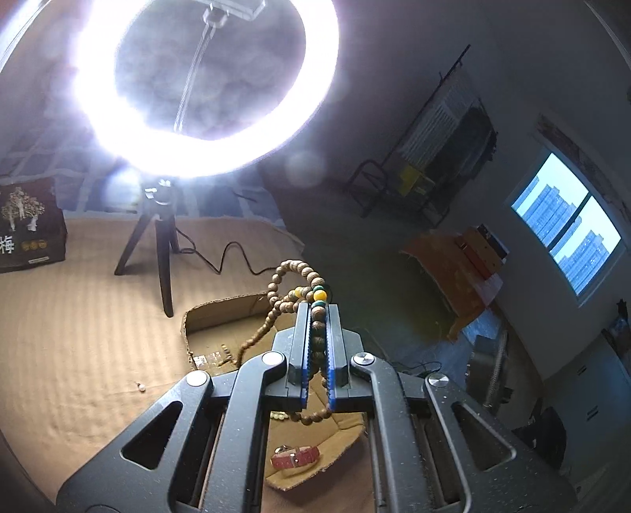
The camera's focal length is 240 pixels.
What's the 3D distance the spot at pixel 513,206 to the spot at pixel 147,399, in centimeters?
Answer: about 334.9 centimeters
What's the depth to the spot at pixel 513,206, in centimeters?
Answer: about 220.1 centimeters
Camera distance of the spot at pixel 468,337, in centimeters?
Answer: about 138.4 centimeters
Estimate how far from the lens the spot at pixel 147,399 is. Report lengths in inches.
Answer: about 8.2 inches
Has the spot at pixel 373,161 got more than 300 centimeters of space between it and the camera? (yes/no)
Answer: no
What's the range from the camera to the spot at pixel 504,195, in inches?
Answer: about 86.2 inches
